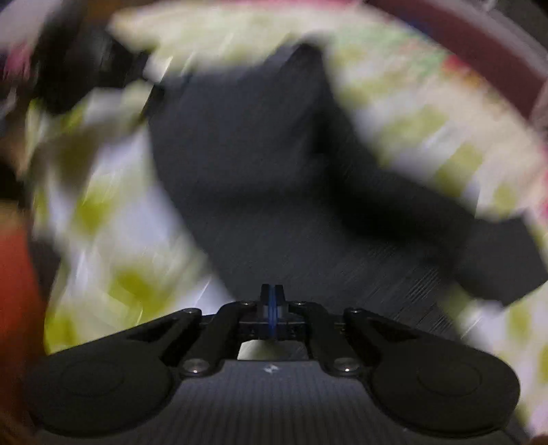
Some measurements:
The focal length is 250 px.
Query: How far is point (198, 294) from where the picture was taken?
Result: 0.190 m.
Query: Could you estimate how far point (233, 331) is from the camera?
Result: 0.080 m or so.
Query: I'd like to know which is nearer the camera: point (336, 308) or point (274, 157).
Result: Point (336, 308).
Query: Work out how far point (76, 288) is from the camera's viewpoint.
Result: Depth: 0.180 m.
